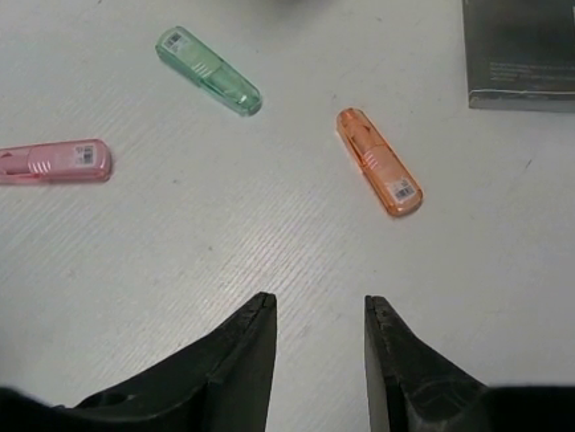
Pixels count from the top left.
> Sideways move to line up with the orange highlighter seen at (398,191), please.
4.5 centimeters right
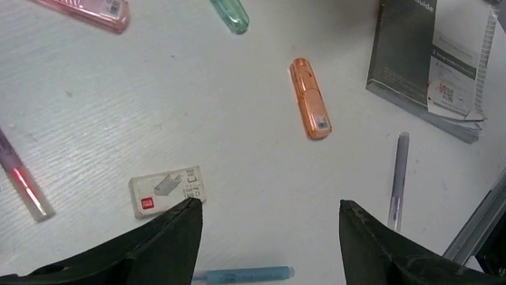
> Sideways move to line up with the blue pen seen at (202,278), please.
5.9 centimeters left
